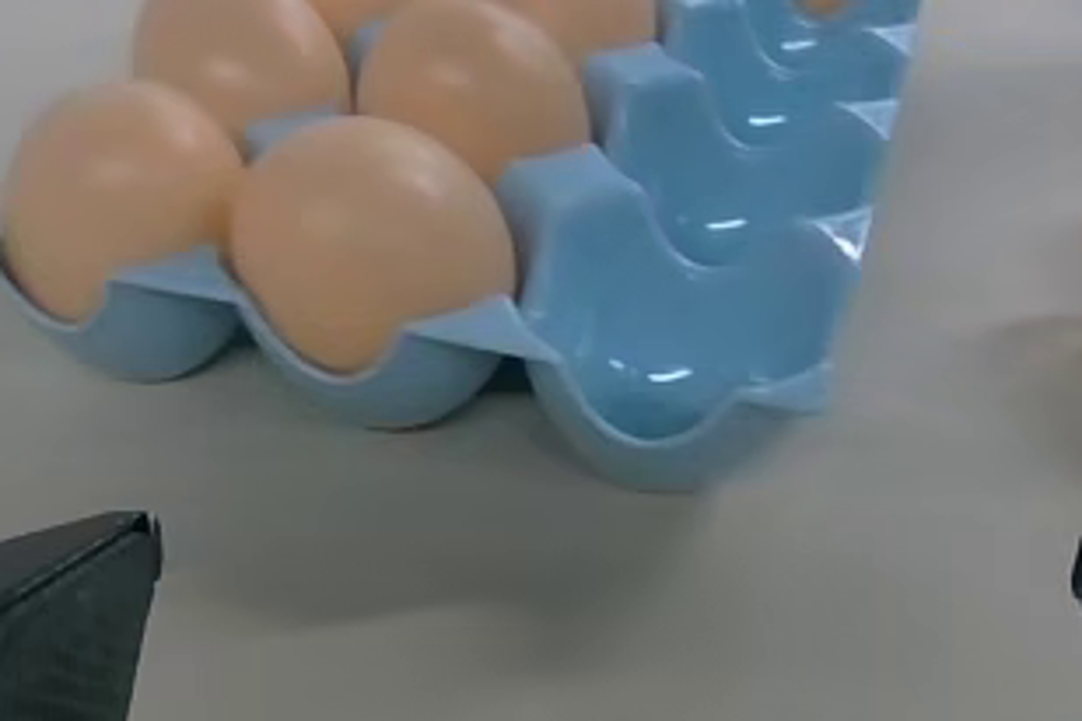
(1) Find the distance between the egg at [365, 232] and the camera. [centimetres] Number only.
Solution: 19.6
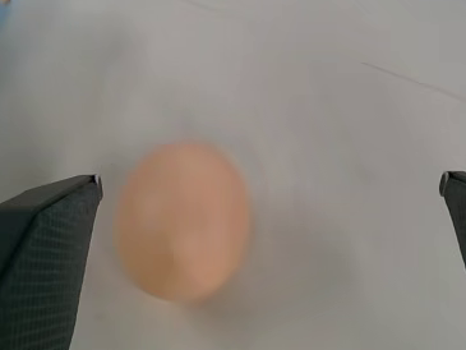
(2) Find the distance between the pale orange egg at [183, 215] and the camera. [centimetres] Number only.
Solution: 14.4
